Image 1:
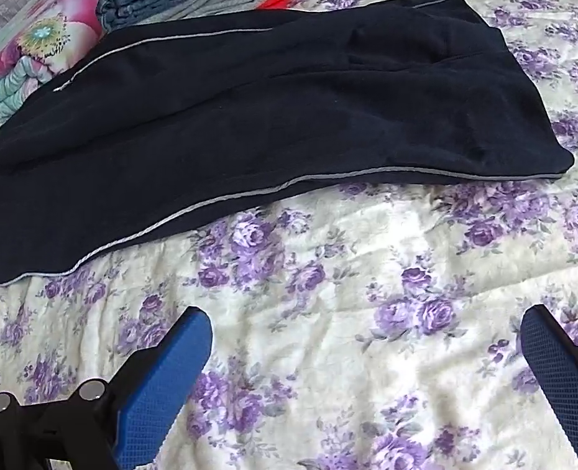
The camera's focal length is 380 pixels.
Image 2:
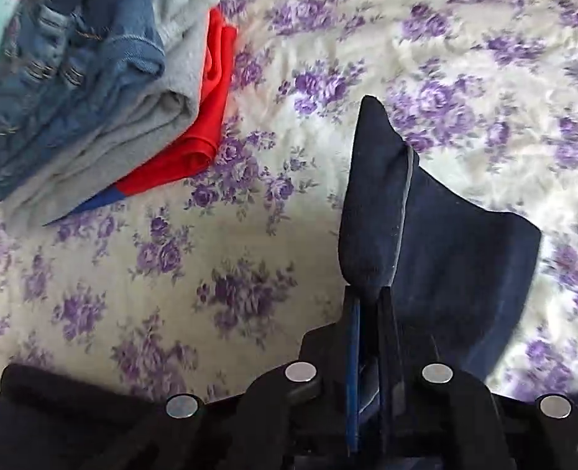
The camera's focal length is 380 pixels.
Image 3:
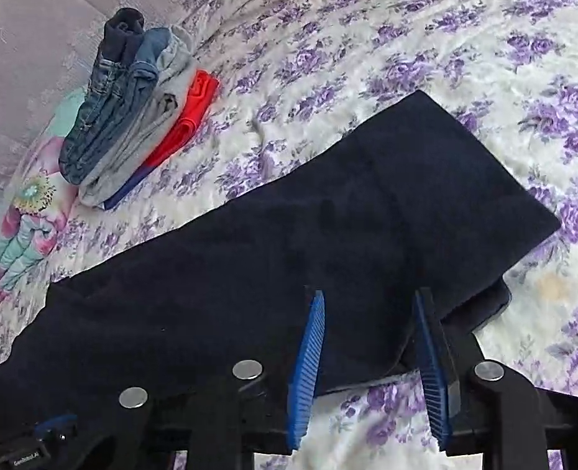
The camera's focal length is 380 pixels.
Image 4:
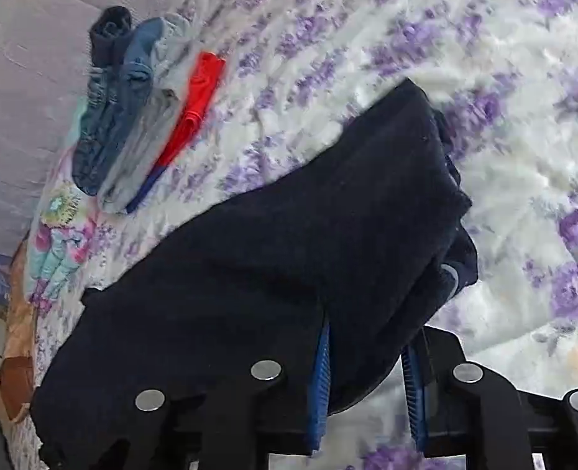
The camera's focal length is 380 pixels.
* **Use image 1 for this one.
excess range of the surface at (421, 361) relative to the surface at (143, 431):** 9.0 centimeters
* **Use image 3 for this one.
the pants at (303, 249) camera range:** 23.2 centimeters
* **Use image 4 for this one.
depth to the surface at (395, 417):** 13.4 centimeters
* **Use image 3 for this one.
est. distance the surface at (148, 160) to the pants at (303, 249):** 36.2 centimeters
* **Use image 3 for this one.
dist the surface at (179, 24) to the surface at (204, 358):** 71.7 centimeters
